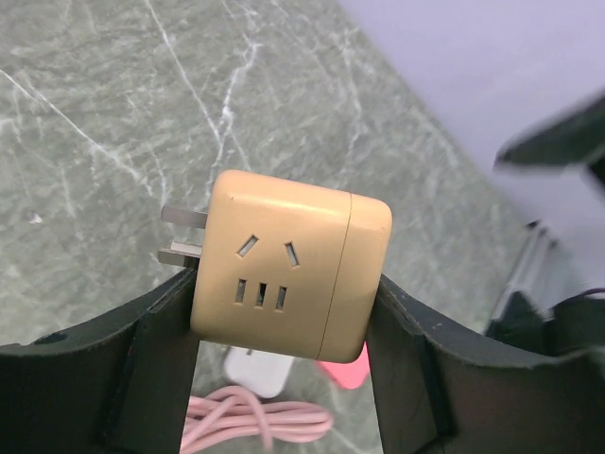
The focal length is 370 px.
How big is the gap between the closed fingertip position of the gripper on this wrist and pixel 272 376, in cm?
21.3

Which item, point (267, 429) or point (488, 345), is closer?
point (488, 345)

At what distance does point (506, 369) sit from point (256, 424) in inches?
11.06

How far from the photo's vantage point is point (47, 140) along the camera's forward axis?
336 mm

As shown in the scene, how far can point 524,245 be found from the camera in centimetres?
63.4

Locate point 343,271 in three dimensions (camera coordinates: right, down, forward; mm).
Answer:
(13, 13, 113)

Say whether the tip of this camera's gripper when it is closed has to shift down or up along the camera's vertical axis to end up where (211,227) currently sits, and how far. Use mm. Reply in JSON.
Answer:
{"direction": "up", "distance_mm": 18}

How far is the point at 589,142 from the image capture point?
0.17 m

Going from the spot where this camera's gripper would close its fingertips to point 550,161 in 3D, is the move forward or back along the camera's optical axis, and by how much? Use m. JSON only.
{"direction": "forward", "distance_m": 0.023}

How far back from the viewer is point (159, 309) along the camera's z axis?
0.316 feet

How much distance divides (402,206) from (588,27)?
344 millimetres

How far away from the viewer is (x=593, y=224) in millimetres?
626

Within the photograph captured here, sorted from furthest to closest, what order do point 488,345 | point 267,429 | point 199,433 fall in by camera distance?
point 267,429 > point 199,433 > point 488,345

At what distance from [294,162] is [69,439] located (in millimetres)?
419

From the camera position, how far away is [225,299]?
0.371 feet

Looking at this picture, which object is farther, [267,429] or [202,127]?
[202,127]

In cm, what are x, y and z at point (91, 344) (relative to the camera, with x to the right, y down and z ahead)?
(-3.9, 2.1, 6.8)

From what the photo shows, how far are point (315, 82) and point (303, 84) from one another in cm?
2.3

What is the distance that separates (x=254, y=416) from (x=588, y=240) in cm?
66.5

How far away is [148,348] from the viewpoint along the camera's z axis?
89 millimetres

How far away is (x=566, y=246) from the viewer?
676 millimetres

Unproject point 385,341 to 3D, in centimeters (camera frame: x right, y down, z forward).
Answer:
(2.4, 3.2, 10.7)

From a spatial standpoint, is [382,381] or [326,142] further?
[326,142]

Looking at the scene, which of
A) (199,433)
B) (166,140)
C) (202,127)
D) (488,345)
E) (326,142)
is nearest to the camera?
(488,345)

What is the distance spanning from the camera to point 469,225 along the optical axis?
0.58 metres

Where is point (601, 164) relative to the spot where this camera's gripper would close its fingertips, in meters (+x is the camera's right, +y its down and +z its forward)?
(0.162, -0.052, 0.041)

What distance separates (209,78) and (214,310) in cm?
41.0
